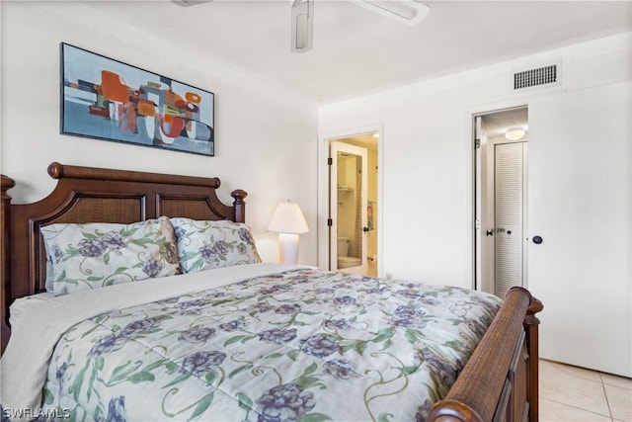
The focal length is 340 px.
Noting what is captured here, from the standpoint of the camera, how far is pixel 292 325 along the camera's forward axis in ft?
3.91

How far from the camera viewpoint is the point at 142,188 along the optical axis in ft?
7.75

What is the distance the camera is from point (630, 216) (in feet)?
7.89

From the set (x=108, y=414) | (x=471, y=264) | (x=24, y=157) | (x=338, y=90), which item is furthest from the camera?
(x=338, y=90)

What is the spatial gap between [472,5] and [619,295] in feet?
7.45

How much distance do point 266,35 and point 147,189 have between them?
142cm

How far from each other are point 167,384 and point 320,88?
3.32 m

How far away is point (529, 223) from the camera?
2.80 metres

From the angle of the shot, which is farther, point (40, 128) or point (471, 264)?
point (471, 264)

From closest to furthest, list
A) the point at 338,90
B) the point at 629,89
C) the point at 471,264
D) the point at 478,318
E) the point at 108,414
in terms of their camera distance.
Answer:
the point at 108,414, the point at 478,318, the point at 629,89, the point at 471,264, the point at 338,90

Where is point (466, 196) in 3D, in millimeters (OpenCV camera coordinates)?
(1378, -136, 3111)

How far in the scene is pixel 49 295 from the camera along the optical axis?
172cm

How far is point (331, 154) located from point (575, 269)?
2731 mm

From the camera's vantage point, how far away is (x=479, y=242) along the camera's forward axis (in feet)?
10.2

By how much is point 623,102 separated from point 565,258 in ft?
3.93

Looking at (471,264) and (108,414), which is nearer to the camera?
(108,414)

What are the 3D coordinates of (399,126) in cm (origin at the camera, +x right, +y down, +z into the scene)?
(88, -89, 357)

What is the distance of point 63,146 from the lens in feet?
6.84

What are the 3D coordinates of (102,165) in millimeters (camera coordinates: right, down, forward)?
(-1413, -300, 2246)

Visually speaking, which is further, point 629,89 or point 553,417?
point 629,89

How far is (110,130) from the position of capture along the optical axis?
2266 mm

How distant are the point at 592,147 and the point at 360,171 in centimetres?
315

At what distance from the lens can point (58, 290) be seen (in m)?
1.66
